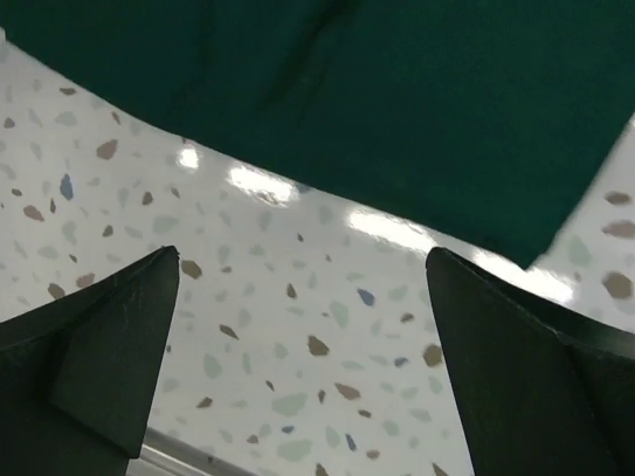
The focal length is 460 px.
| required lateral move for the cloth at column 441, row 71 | right |
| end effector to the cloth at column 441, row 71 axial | 15.6 cm |
